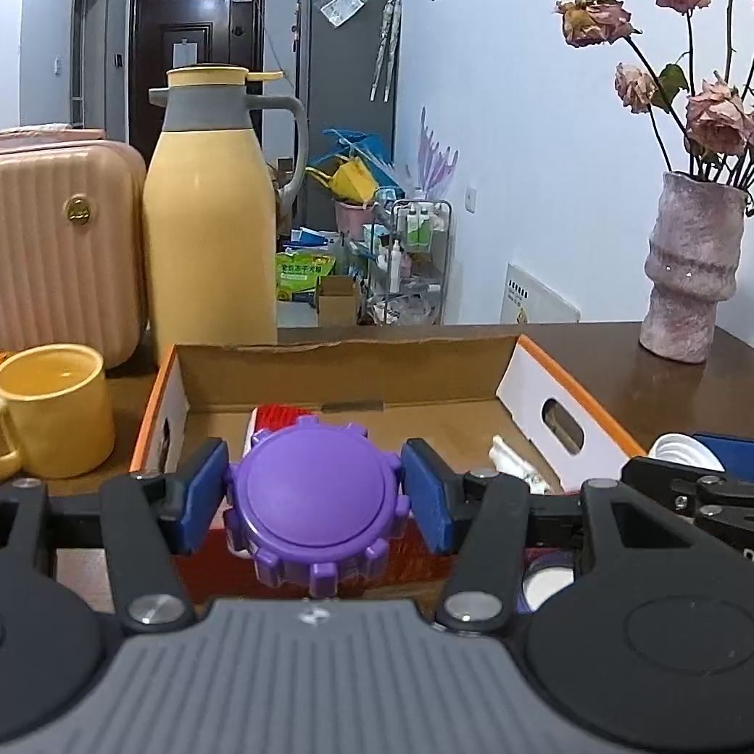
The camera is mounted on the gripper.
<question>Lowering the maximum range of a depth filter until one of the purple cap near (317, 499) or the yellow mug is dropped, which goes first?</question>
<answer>The yellow mug.</answer>
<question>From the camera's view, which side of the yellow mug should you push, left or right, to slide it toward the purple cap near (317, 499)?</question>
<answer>Left.</answer>
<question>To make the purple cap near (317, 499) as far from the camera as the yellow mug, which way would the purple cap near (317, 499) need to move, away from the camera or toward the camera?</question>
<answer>Away from the camera.</answer>
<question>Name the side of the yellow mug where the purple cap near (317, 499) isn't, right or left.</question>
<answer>Left.</answer>
